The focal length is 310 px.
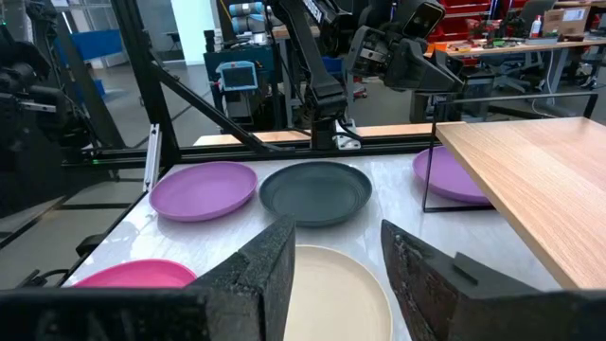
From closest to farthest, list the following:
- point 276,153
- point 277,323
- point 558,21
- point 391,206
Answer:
1. point 277,323
2. point 391,206
3. point 276,153
4. point 558,21

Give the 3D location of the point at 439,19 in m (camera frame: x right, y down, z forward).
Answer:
(0.177, -0.199, 0.395)

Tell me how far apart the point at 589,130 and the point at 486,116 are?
2.807 metres

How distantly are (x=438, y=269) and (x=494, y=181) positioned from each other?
0.885ft

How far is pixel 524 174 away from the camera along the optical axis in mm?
294

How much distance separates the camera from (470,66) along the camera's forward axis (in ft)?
9.391

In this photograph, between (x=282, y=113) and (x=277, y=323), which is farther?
(x=282, y=113)

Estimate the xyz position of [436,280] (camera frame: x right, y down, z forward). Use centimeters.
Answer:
(2.9, 2.4, 6.7)

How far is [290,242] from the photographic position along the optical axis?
0.288ft

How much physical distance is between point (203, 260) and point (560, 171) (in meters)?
0.433

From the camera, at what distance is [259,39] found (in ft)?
8.165

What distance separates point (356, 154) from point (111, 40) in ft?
13.511

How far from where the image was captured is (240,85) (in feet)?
8.217

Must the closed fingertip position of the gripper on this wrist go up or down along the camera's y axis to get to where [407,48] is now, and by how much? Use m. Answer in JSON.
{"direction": "up", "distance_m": 0.166}

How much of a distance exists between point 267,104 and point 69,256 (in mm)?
1857

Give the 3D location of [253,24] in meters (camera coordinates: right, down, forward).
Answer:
(-0.403, -1.188, 2.447)

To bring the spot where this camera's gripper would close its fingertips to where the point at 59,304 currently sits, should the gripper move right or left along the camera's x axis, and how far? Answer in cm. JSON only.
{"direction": "left", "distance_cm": 4.0}

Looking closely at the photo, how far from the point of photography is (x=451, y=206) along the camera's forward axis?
49.8 centimetres

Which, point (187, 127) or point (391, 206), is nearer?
point (391, 206)

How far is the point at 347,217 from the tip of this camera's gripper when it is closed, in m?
0.368

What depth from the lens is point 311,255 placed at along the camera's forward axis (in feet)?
1.312

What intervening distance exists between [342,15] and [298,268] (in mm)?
370

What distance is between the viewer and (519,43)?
2611mm

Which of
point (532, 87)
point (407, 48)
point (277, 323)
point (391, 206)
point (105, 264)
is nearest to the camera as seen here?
point (277, 323)

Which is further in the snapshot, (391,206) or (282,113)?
(282,113)

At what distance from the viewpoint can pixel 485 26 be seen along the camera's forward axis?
2.702 m

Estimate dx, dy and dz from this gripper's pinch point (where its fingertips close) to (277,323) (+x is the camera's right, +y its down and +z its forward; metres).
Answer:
(-0.017, 0.019, -0.033)
